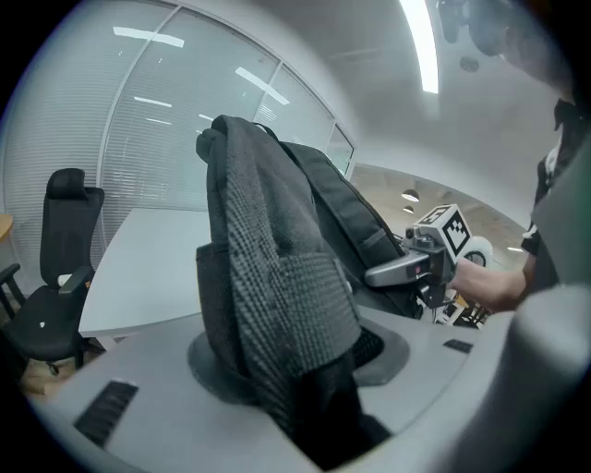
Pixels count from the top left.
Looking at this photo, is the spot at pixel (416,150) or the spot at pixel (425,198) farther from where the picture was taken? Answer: It would be the spot at pixel (425,198).
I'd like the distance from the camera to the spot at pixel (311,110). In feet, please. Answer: The spot at pixel (311,110) sits about 4.4 feet away.
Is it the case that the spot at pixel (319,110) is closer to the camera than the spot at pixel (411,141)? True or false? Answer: True
